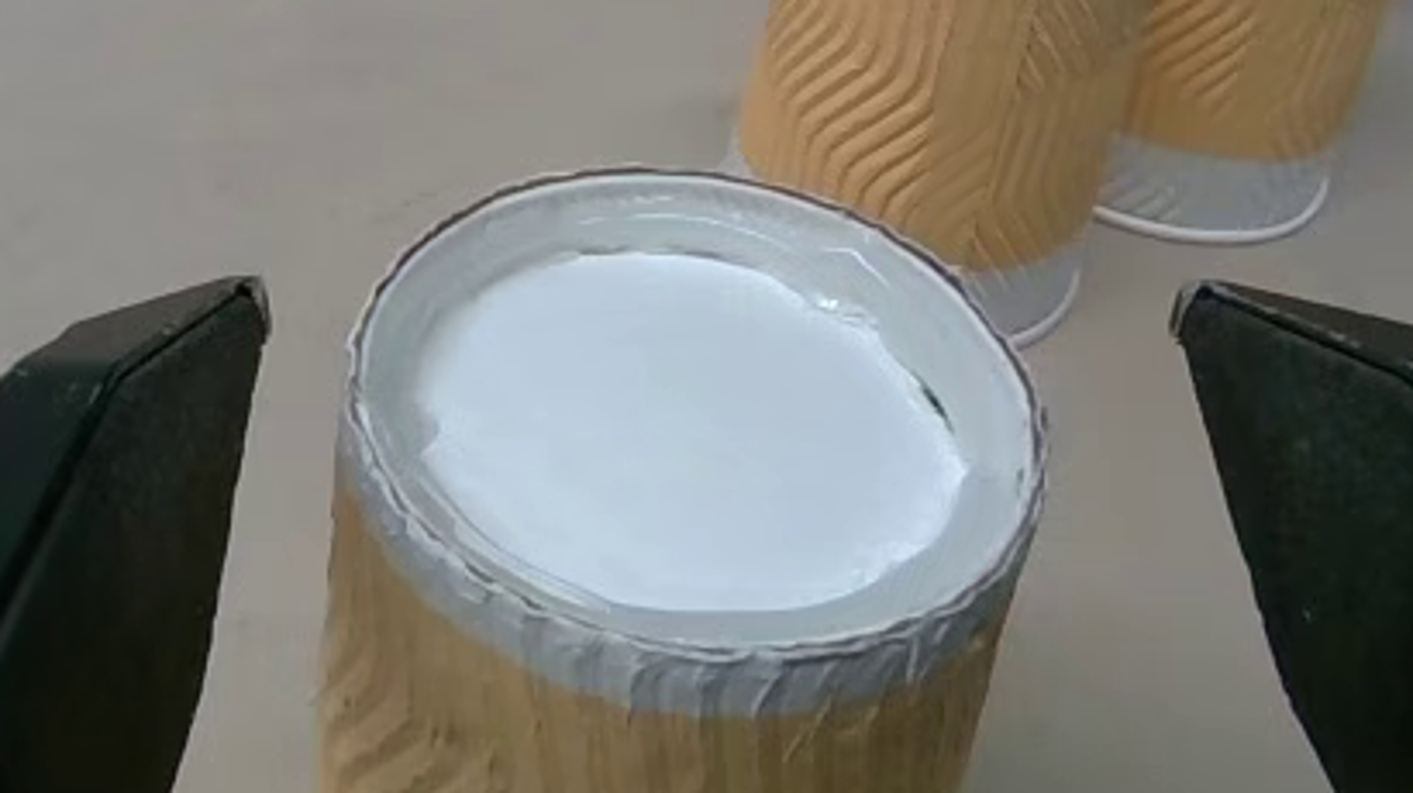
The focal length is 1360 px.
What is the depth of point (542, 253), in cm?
12.2
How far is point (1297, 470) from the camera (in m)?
0.087
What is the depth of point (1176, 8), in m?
0.255
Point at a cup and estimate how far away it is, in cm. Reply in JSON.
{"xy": [673, 618], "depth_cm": 9.5}
